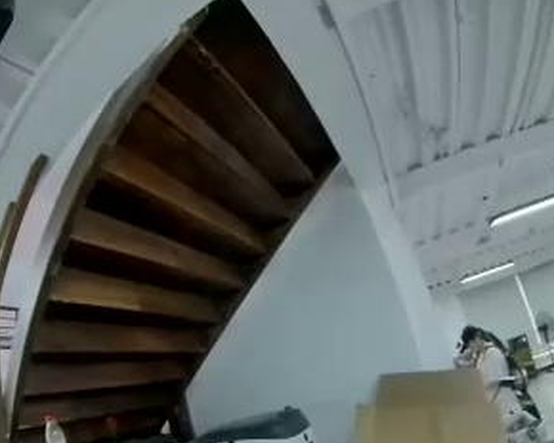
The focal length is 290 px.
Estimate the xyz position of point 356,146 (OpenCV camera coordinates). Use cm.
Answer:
(43.3, -43.2, 165.7)

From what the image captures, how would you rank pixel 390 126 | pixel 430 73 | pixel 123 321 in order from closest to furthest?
pixel 123 321 → pixel 430 73 → pixel 390 126

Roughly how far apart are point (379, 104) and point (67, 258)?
5.898 feet

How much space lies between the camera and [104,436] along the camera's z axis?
135.9 cm

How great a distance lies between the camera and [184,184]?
137.0cm

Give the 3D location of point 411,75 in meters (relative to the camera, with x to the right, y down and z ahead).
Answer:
(0.728, -0.859, 1.588)

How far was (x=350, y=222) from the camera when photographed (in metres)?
1.826

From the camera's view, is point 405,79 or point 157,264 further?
point 405,79

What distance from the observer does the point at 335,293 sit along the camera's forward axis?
5.523ft

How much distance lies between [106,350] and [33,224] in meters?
0.704

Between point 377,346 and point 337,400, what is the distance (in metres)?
0.399

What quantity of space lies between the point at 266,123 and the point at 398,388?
1486 millimetres

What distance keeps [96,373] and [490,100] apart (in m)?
2.995

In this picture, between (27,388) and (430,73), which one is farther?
(430,73)

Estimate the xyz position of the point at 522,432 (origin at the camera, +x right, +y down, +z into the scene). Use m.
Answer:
(1.526, 1.122, 1.089)

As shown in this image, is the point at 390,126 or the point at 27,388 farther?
the point at 390,126

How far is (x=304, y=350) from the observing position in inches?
63.57

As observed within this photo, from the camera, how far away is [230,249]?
5.601 feet

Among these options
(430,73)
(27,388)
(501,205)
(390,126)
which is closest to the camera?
(27,388)

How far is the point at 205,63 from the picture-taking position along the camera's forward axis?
1.101m

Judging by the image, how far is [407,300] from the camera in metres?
1.562

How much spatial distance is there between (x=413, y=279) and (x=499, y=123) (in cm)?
141.1

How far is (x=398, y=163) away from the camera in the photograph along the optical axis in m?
2.265
